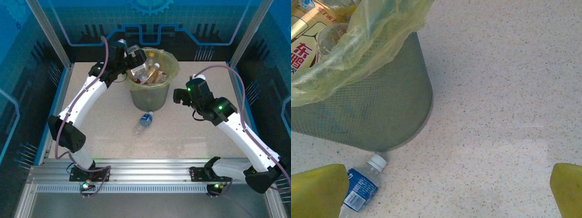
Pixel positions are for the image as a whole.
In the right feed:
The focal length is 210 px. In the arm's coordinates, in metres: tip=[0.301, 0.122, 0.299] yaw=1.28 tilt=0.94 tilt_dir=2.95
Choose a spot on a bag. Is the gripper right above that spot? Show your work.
Bag: at (381, 17)
Spot straight below the gripper: (470, 195)
Offset right in the image ≈ -0.046 m
Offset up in the image ≈ 0.103 m
Image right, in the arm's axes = (cos(yaw), sin(yaw)) = (cos(1.28), sin(1.28)) = (0.287, 0.958)
Image up, in the arm's axes = (-sin(yaw), cos(yaw)) = (-0.958, 0.287)
Move = offset right × image right + offset up × image up = -0.046 × (0.287, 0.958) + 0.103 × (-0.958, 0.287) = (-0.112, -0.015) m
Goal = tip + move = (0.301, 0.122) + (-0.112, -0.015) = (0.189, 0.107) m
Distance to move = √((-0.112)² + (-0.015)²) = 0.113 m
Lined up (within 0.02 m)? 0.113 ≥ 0.02, so no
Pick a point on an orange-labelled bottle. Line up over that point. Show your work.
Orange-labelled bottle: at (303, 43)
Spot straight below the gripper: (470, 195)
Offset right in the image ≈ -0.156 m
Offset up in the image ≈ 0.135 m
Image right, in the arm's axes = (cos(yaw), sin(yaw)) = (cos(1.28), sin(1.28)) = (0.287, 0.958)
Image up, in the arm's axes = (-sin(yaw), cos(yaw)) = (-0.958, 0.287)
Move = offset right × image right + offset up × image up = -0.156 × (0.287, 0.958) + 0.135 × (-0.958, 0.287) = (-0.174, -0.111) m
Goal = tip + move = (0.301, 0.122) + (-0.174, -0.111) = (0.127, 0.011) m
Distance to move = √((-0.174)² + (-0.111)²) = 0.206 m
Lined up before moving (within 0.02 m)? 0.206 ≥ 0.02, so no
